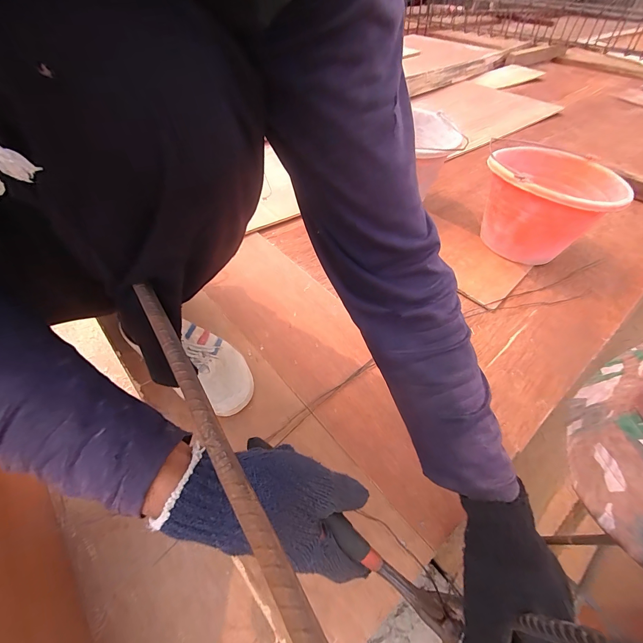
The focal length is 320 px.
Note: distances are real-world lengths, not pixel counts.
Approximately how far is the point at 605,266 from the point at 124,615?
105.5cm

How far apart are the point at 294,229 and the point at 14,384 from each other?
60.4 cm

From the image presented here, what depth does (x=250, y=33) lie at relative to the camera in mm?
181

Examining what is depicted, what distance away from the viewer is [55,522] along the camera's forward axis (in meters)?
0.52

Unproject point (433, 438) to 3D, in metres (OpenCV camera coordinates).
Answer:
(0.101, 0.104, 0.275)

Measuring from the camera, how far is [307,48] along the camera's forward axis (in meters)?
0.18

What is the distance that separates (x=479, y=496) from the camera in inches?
10.30

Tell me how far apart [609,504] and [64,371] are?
33.9cm

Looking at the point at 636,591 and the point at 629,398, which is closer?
the point at 629,398

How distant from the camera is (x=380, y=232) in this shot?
231 mm

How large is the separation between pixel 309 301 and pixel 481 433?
0.38 m

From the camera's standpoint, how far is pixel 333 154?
0.21 m

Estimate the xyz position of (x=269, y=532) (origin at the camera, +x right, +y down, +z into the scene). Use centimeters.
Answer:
(-2.3, 9.5, 14.2)

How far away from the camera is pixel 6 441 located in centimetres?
18.5

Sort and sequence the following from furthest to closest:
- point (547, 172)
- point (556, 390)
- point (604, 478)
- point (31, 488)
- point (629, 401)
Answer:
point (547, 172) > point (31, 488) > point (556, 390) > point (629, 401) > point (604, 478)

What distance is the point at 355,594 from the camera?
0.32 meters

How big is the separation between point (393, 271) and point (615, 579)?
441 millimetres

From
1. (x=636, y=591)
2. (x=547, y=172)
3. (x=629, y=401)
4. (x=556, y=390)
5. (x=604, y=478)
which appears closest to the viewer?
(x=604, y=478)

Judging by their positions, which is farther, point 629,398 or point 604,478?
point 629,398

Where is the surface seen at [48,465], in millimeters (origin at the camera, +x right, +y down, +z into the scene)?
(-156, 82, 189)

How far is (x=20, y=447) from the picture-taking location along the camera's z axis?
186mm

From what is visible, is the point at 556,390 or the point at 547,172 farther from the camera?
the point at 547,172

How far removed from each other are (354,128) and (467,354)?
0.19 metres
